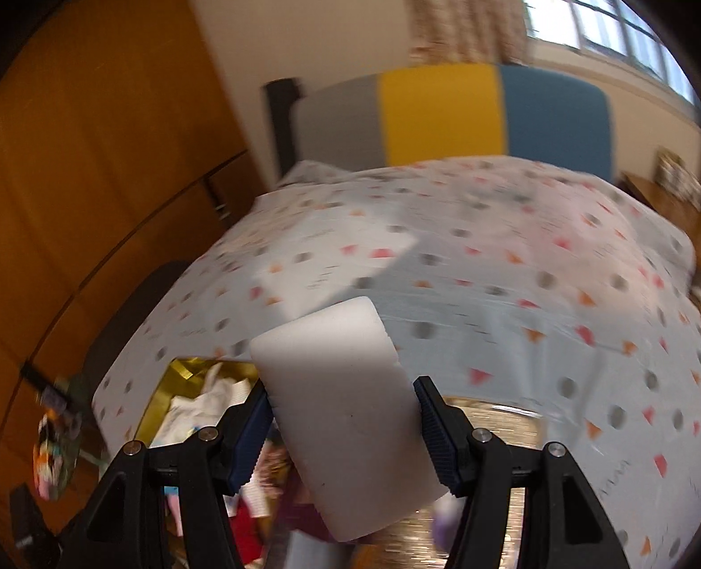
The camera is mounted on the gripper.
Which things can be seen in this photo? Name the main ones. gripper fingers, white block-like object, patterned cover, striped headboard, curtain, window, wooden panels, bins of items
Find the depth of the surface at [477, 445]. Approximately 6.7 centimetres.
In this picture, how far from the camera is the surface at [232, 460]? Depth: 6.3 centimetres.
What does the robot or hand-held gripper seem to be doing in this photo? holding up a white object
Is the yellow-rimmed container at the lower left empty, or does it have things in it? it has things in it
how much further back is the surface at [259, 502] compared to the white foam block located at [346, 415] 12.6 centimetres farther.
Roughly how far is the white foam block located at [346, 415] from the surface at [175, 328] in the actual scene? Approximately 58.1 centimetres.
